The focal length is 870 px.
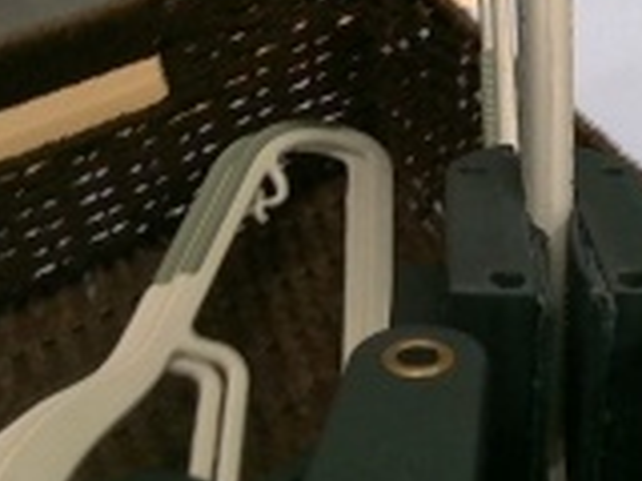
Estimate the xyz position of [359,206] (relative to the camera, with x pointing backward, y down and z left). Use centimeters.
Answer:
(-37.7, -1.5, -1.8)

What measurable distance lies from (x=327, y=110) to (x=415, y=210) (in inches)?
2.33

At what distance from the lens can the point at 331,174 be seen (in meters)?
0.401

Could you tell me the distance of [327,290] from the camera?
36.4 centimetres

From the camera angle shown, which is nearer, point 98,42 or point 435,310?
point 435,310

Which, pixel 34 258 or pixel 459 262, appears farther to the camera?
pixel 34 258

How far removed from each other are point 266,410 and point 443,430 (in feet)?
0.903

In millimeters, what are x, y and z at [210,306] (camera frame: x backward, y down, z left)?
(-364, 26, 42)

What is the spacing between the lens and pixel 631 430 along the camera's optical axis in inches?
3.12

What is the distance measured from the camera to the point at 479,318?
0.078m

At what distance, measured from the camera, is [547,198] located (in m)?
0.088

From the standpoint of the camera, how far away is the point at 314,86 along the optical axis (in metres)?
0.376

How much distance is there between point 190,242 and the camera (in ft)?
1.031

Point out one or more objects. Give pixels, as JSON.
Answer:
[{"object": "thin hanger", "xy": [543, 30]}]

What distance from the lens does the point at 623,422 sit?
0.079 m

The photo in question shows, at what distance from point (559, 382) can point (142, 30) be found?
0.266m

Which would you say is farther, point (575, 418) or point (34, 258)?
point (34, 258)

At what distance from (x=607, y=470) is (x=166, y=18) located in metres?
0.275
